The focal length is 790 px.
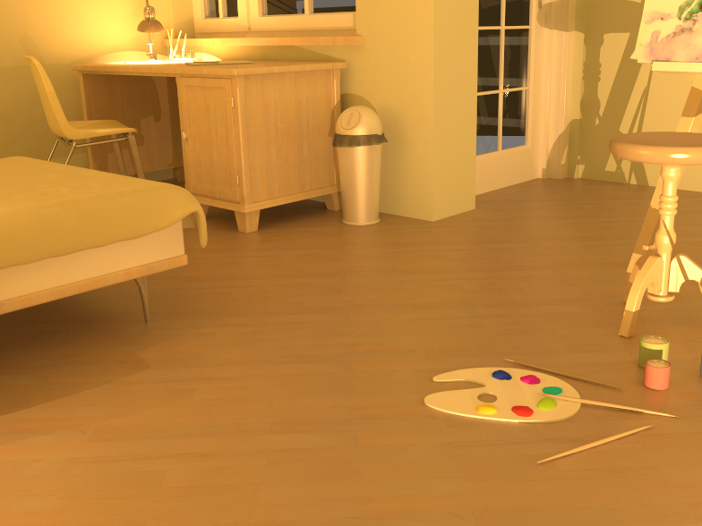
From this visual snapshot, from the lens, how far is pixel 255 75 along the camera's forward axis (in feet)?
11.4

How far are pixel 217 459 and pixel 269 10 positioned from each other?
127 inches

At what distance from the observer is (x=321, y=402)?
75.7 inches

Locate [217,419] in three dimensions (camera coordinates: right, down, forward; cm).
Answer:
(-31, 36, 186)

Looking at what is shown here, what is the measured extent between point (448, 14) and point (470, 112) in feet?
1.58

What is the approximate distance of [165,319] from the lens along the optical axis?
2515 millimetres

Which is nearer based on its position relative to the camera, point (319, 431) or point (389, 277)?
point (319, 431)

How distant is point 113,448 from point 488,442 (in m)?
0.82

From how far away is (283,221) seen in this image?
3776mm

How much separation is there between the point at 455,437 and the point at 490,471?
151 millimetres

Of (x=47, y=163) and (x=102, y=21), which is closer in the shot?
(x=47, y=163)

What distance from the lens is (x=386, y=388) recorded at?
78.2 inches

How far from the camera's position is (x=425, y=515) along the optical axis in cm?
146

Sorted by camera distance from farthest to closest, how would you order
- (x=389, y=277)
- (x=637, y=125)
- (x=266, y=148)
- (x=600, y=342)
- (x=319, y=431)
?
(x=637, y=125), (x=266, y=148), (x=389, y=277), (x=600, y=342), (x=319, y=431)

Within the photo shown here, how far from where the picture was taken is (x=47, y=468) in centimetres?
167

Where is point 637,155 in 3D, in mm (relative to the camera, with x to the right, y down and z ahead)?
(778, -292, 2137)

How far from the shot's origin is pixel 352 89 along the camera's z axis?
3861 mm

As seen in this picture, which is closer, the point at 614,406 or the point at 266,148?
the point at 614,406

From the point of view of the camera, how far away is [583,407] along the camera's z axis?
1.86 m

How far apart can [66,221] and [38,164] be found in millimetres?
860

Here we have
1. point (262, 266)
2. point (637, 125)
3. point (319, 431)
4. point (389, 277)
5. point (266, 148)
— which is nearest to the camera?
point (319, 431)

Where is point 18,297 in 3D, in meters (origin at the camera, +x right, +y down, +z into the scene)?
(-0.88, 0.09, 2.11)

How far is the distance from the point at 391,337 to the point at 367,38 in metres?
1.90
